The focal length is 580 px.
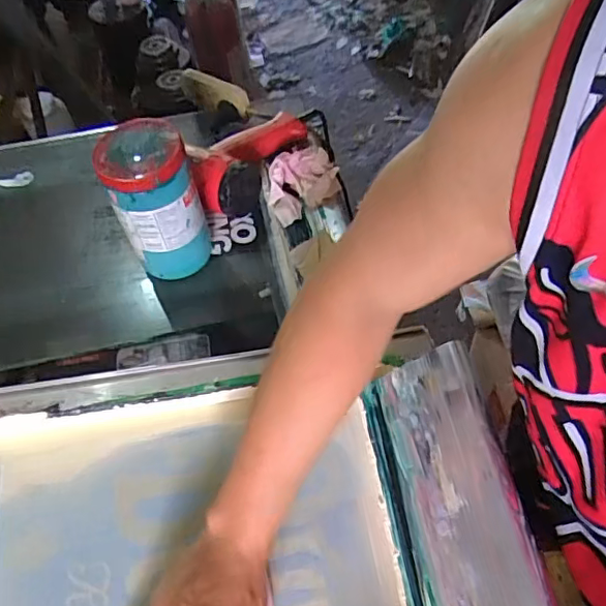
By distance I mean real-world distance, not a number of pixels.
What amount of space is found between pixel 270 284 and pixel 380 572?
0.346m

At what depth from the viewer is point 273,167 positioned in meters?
0.749

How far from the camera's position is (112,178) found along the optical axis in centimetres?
59.7

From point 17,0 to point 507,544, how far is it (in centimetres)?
208.0

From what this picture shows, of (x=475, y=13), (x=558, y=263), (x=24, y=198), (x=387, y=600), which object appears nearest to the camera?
(x=558, y=263)

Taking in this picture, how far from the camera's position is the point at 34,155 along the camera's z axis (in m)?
0.890

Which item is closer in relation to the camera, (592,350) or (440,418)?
(592,350)

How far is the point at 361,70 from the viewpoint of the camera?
2.602 meters

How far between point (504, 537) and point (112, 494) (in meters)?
0.349

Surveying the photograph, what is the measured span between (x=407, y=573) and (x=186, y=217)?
0.428 metres

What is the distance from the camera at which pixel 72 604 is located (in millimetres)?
493

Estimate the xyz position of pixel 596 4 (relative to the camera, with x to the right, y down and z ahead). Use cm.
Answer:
(11.3, -11.5, 22.1)

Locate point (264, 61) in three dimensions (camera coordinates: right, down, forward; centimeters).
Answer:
(-17.3, -108.6, 262.3)

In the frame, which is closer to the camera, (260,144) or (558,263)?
(558,263)

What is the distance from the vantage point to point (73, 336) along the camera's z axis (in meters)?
0.769

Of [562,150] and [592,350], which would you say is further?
[592,350]

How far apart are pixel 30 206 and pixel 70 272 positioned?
0.518ft

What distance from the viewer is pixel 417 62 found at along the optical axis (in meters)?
2.672

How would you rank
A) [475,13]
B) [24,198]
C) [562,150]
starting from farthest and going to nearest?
[475,13] > [24,198] > [562,150]

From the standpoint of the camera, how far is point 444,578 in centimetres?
46.8

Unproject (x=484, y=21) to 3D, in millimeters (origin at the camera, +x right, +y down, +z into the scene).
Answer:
(747, -1160, 2372)

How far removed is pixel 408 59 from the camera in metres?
2.718

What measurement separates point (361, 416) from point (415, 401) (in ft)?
0.191
